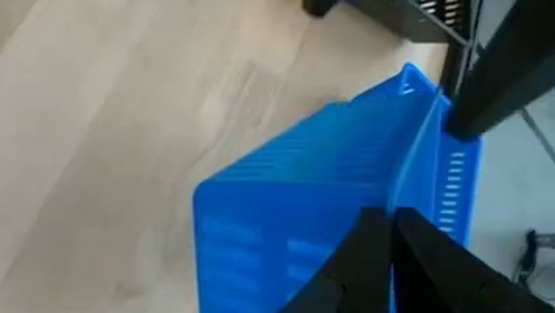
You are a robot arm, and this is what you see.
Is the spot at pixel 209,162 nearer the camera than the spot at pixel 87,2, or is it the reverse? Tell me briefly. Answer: Looks like the spot at pixel 87,2.
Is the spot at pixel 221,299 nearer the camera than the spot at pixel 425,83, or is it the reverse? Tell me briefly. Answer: Looks like the spot at pixel 221,299.
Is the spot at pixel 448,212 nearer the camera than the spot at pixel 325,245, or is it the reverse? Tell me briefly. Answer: Looks like the spot at pixel 325,245.
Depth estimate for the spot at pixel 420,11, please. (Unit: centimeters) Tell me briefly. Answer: Somewhere near 35.6 cm.
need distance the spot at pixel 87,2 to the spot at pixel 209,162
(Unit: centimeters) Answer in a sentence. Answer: It's about 10.1 cm.
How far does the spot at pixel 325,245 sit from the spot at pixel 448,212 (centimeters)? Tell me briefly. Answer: 27.8 cm or so.
